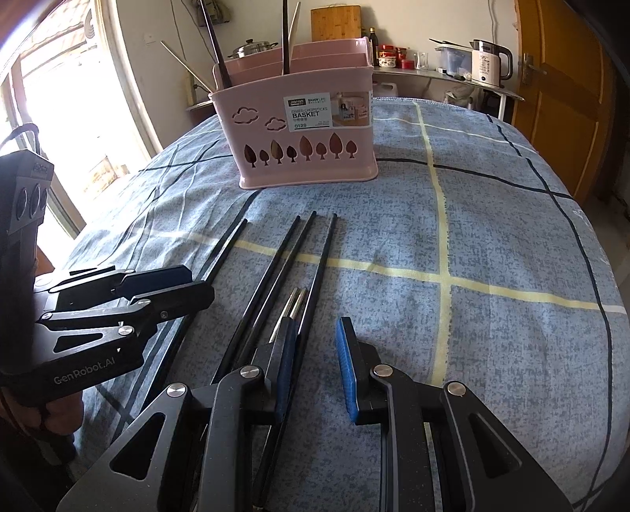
<question>Which one is more in the foreground, the surface at (369, 197) or the surface at (354, 439)?</question>
<answer>the surface at (354, 439)</answer>
<question>i need the depth for the surface at (162, 240)
In cm, please.</question>
<answer>20.2 cm</answer>
<question>How far from the surface at (306, 169) is the surface at (247, 276) in cm?</question>
<answer>12.1 cm</answer>
<question>Estimate the distance between the camera and the surface at (205, 410). In cm, please.</question>
<answer>6.0 cm</answer>
<question>Tell me how far into the scene the surface at (306, 169) sits, measured from the camera. In cm, please.</question>
<answer>21.9 cm</answer>
<question>Tell me if the surface at (438, 293) is beyond 7.3 cm from the camera.</question>
<answer>yes</answer>
<question>Give me the depth of the surface at (247, 276). In cm, please.</question>
<answer>15.9 cm</answer>
<question>What is the Euclidean distance between the surface at (369, 197) and the surface at (205, 410) in cm?</question>
<answer>18.4 cm</answer>
